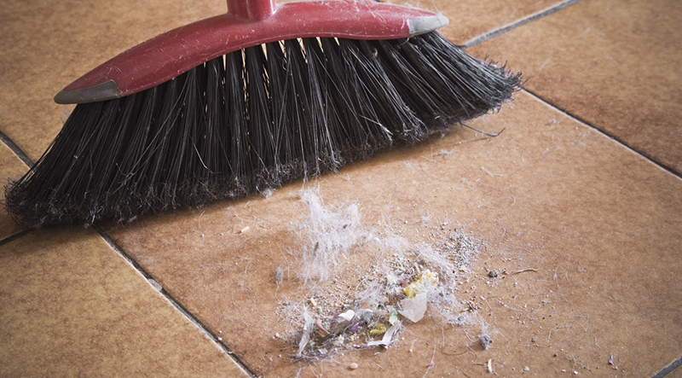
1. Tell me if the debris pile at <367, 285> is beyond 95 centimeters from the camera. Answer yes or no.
no
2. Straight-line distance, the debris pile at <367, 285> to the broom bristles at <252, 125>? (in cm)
13.3
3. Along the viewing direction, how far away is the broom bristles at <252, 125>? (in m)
0.607
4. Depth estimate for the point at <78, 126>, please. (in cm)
58.1
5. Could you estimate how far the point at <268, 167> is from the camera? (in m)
0.615
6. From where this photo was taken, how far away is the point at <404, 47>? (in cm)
62.3
